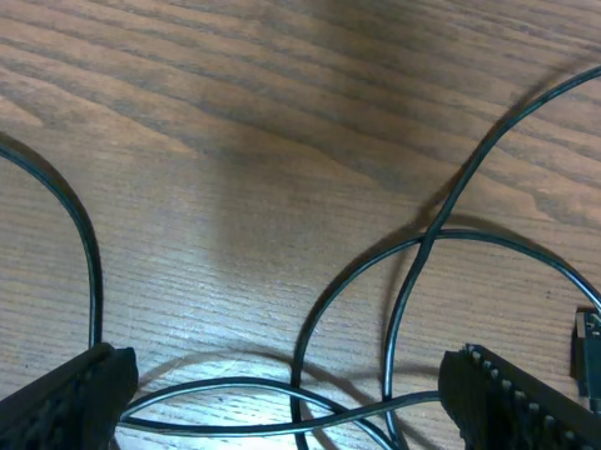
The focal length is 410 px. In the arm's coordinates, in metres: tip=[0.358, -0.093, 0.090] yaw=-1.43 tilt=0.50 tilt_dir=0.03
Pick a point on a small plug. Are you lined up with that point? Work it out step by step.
Small plug: at (592, 349)
Spot straight below the gripper: (275, 305)
Offset right in the image ≈ 0.152 m
Offset up in the image ≈ -0.019 m
Image right, in the arm's axes = (cos(yaw), sin(yaw)) = (cos(-1.43), sin(-1.43)) = (0.140, -0.990)
Image up, in the arm's axes = (-sin(yaw), cos(yaw)) = (0.990, 0.140)
Move = offset right × image right + offset up × image up = 0.152 × (0.140, -0.990) + (-0.019) × (0.990, 0.140) = (0.002, -0.153) m
Goal = tip + move = (0.358, -0.093) + (0.002, -0.153) = (0.360, -0.246) m
Distance to move = √(0.002² + (-0.153)²) = 0.153 m
Lined up (within 0.02 m)? 0.153 ≥ 0.02, so no
